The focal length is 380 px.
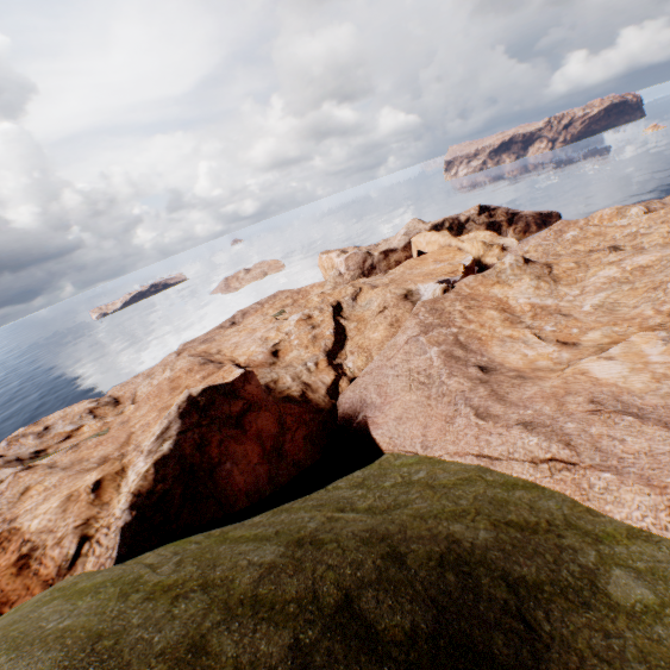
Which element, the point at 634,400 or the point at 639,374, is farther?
the point at 639,374

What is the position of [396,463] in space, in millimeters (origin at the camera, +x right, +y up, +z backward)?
(3738, -7654, -22724)

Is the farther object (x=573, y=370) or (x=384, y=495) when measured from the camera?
(x=573, y=370)

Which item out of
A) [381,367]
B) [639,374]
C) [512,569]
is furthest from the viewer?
[381,367]

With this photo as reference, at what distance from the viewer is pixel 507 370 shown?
994 inches

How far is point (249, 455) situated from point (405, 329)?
1945 cm

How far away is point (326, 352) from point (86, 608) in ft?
103

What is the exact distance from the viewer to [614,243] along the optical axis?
124 feet

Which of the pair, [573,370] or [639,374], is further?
[573,370]

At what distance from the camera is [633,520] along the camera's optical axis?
545 inches

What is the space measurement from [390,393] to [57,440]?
2960 cm

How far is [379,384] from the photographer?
3158cm

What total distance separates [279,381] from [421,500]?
22.6m

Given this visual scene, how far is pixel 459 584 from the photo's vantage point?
10.7 m

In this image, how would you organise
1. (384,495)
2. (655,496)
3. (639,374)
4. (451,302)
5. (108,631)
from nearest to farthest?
(108,631)
(655,496)
(384,495)
(639,374)
(451,302)

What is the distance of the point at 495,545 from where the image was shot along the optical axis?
12.8 m

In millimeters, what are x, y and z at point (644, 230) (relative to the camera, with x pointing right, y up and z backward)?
(30579, 10333, -36340)

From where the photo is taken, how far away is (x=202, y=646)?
7864 millimetres

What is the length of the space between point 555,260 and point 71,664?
47093 millimetres

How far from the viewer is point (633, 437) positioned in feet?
53.3

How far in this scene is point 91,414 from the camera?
4001 cm

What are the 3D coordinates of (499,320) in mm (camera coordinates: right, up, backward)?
(13955, 1216, -31734)

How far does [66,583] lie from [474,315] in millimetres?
31108
